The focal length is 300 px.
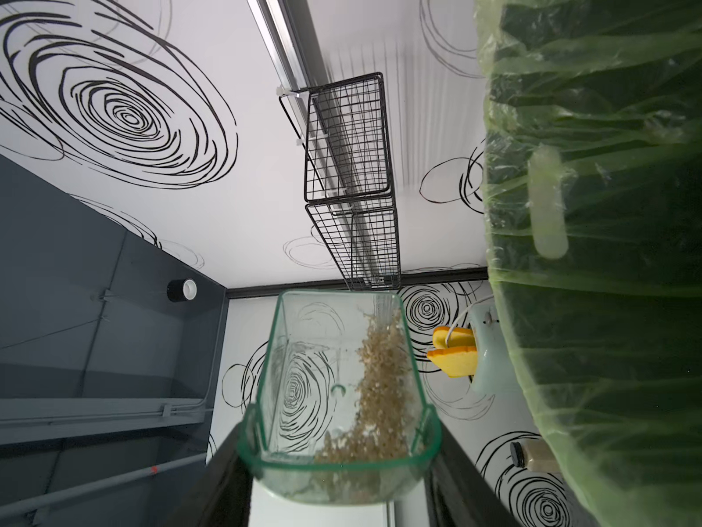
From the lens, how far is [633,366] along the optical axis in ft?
0.430

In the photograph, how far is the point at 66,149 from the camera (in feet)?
1.508

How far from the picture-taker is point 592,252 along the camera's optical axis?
0.552 feet

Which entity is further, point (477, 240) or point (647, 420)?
point (477, 240)

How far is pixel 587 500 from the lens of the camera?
10.0cm

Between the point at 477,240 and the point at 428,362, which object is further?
the point at 428,362

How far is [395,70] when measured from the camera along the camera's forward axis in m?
0.369

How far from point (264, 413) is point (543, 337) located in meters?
0.141

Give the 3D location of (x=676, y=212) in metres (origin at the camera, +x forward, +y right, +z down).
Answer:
(0.161, 0.171, -0.025)

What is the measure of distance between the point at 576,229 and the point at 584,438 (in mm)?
112

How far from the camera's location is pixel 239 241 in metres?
0.742

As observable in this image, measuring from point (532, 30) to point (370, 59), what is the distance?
25.4 cm

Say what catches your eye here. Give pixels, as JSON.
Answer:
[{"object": "clear tray", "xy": [329, 388]}, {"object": "shavings", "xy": [377, 402]}]

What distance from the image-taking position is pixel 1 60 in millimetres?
336

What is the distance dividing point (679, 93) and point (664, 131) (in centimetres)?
1.6

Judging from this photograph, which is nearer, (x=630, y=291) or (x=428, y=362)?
(x=630, y=291)

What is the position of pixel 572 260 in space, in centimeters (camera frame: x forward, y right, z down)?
(17.0, 12.4, -0.2)

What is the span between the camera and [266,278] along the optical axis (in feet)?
3.173
